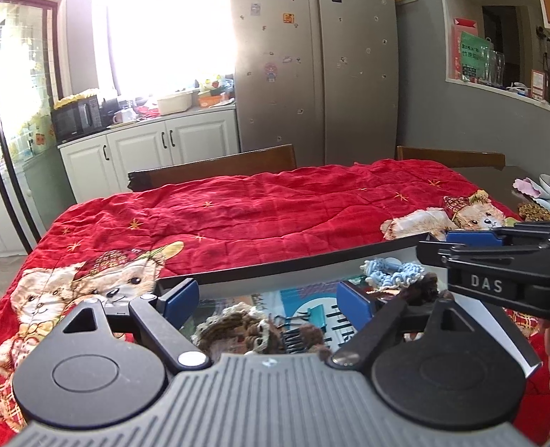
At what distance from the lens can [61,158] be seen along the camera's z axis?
1.535 m

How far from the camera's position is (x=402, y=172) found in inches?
21.04

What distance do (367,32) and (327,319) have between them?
146.3 cm

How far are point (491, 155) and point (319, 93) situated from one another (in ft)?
2.923

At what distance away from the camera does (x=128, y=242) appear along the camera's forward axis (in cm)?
37.0

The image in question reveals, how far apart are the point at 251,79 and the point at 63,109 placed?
4.657 ft

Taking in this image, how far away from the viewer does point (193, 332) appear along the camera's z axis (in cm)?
22.7

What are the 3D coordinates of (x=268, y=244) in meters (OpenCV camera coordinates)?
(-0.009, 0.027, 0.352)

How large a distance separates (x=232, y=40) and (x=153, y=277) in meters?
1.187

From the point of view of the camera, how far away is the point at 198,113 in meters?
1.524

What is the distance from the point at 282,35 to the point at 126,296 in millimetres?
1288

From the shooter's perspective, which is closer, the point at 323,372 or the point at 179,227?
the point at 323,372

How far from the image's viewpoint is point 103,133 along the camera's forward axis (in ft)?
4.748

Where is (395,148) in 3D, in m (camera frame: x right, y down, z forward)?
(0.768, -0.470, 1.500)

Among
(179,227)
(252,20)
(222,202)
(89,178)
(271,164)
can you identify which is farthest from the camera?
(89,178)

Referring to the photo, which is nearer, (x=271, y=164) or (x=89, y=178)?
(x=271, y=164)

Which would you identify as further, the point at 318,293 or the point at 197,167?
the point at 197,167

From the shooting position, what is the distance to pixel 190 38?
5.289 ft

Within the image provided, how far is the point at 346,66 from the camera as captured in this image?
1169mm

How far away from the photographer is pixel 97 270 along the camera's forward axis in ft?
1.026

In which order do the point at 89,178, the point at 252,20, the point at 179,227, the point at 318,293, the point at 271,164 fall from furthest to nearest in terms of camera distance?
the point at 89,178, the point at 252,20, the point at 271,164, the point at 179,227, the point at 318,293

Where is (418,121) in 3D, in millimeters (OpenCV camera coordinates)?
(820, -572, 1257)

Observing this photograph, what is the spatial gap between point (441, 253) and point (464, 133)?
1170 mm
